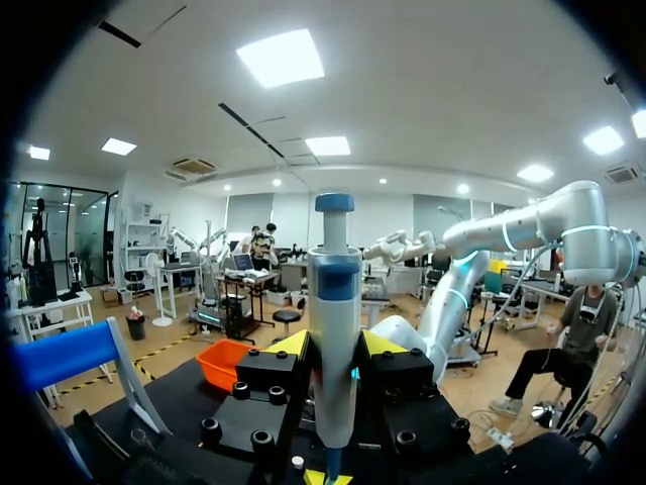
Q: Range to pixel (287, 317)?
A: 2.180 meters.
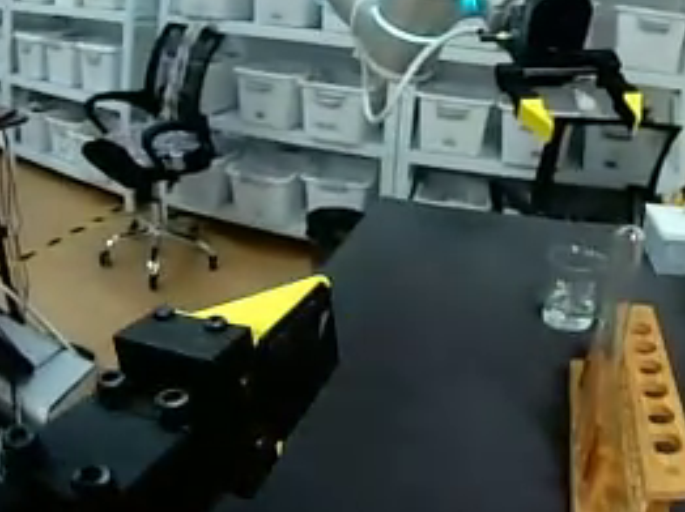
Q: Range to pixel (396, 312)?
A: 0.628 meters.
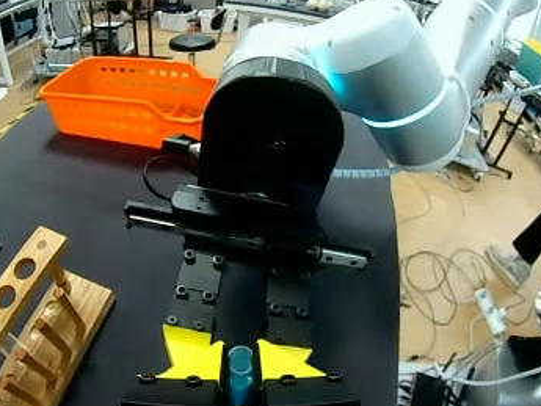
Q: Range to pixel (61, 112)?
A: 0.443 meters.
